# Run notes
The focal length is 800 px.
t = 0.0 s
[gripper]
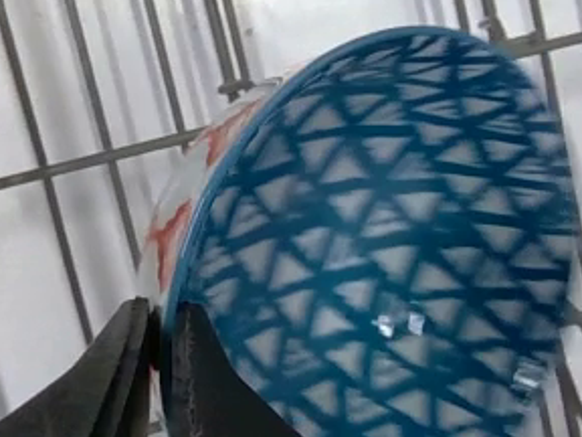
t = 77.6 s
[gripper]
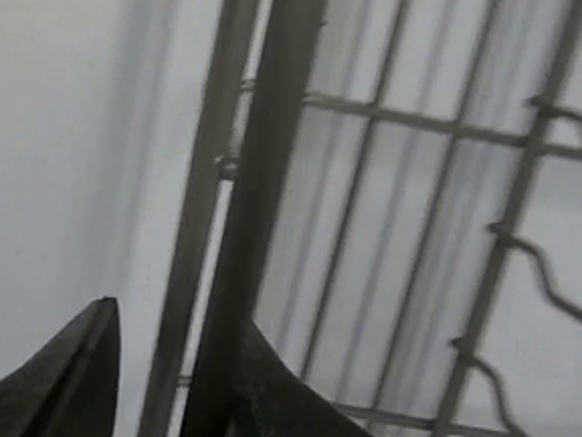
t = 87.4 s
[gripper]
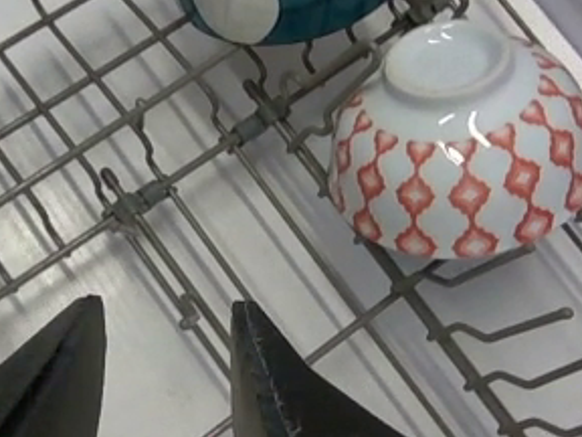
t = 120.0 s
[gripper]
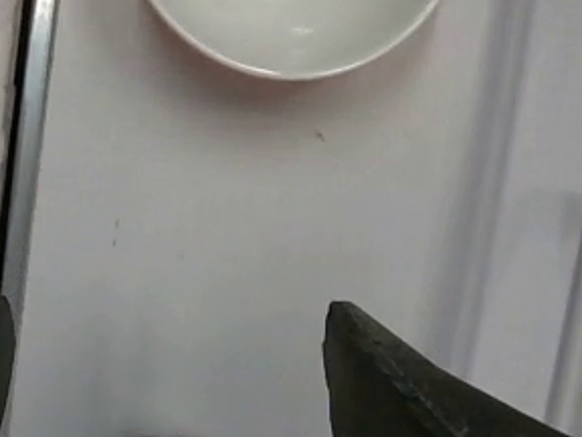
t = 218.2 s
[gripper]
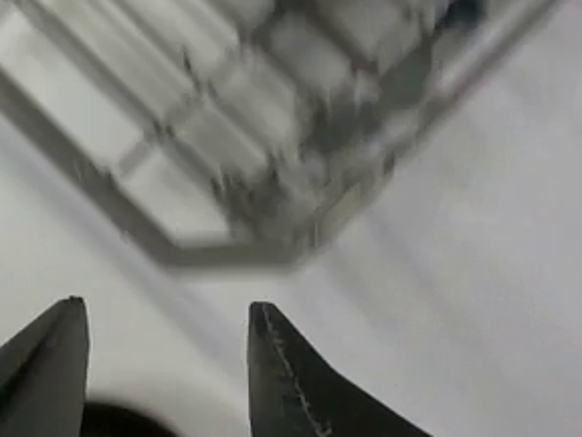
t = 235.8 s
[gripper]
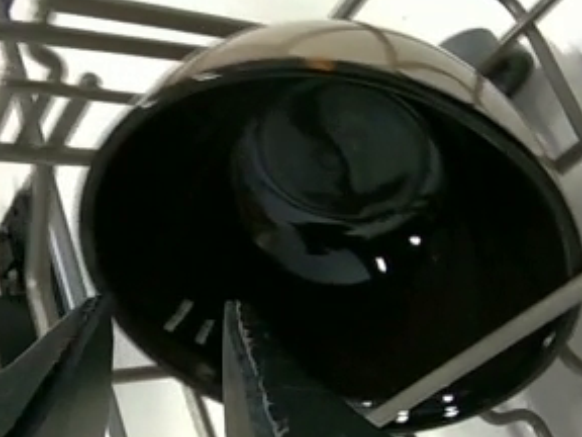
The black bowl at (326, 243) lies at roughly 22cm from the camera.
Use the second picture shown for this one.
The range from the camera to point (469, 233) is 32cm.
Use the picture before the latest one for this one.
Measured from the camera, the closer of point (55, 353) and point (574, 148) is point (55, 353).
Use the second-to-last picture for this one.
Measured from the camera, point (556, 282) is 40cm away.
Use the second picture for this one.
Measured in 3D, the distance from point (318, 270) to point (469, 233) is 6cm.
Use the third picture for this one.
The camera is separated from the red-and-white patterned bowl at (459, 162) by 32cm.
